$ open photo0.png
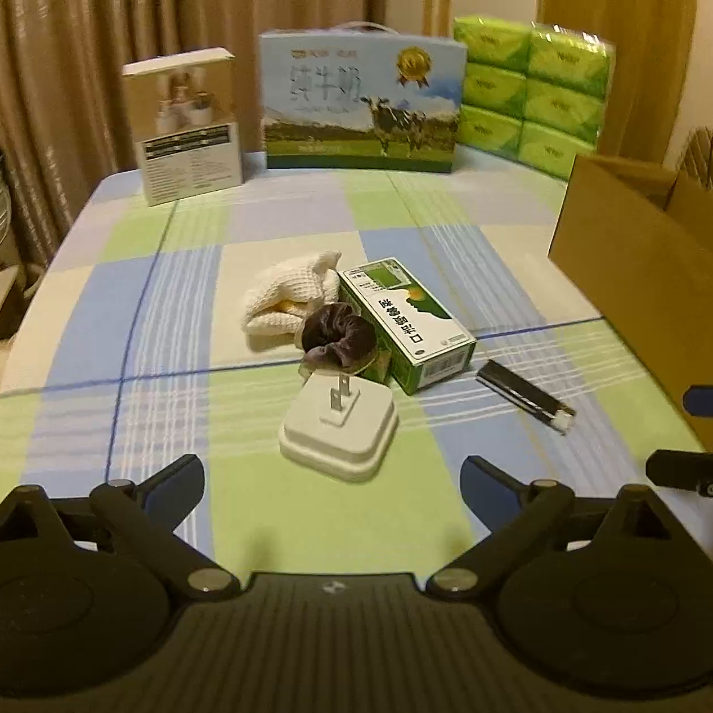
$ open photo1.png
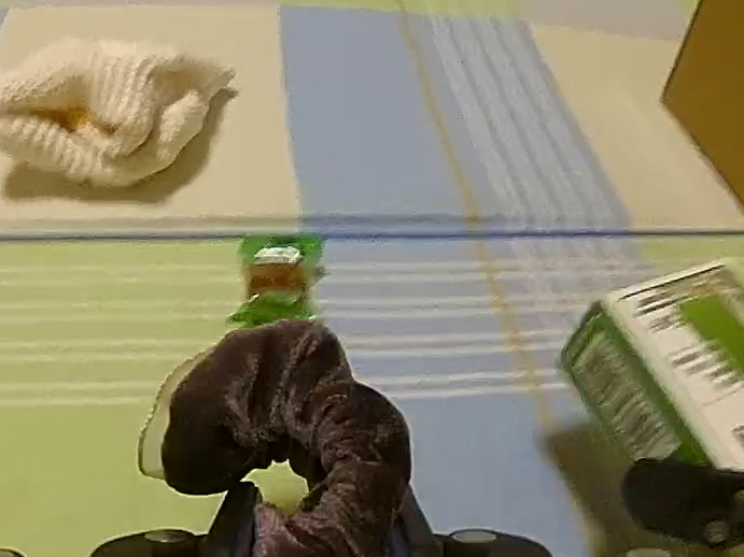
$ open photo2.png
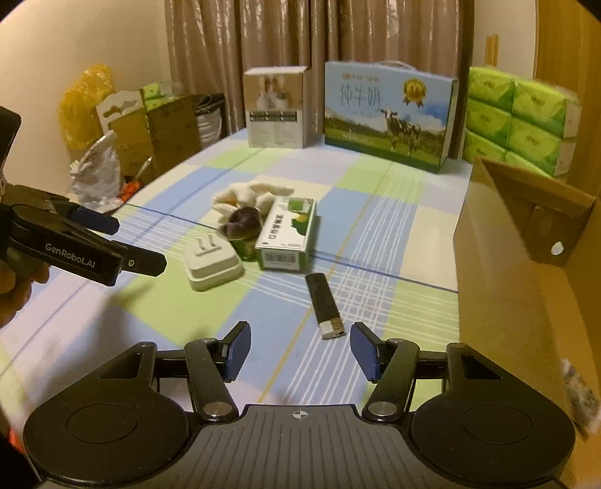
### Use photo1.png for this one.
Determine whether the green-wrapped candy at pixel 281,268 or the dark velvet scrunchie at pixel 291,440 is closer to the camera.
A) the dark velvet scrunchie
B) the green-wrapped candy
A)

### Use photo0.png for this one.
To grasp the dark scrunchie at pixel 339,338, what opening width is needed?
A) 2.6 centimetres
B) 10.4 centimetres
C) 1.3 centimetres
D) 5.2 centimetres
D)

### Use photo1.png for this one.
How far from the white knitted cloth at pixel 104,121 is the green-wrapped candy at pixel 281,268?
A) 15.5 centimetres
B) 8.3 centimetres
B)

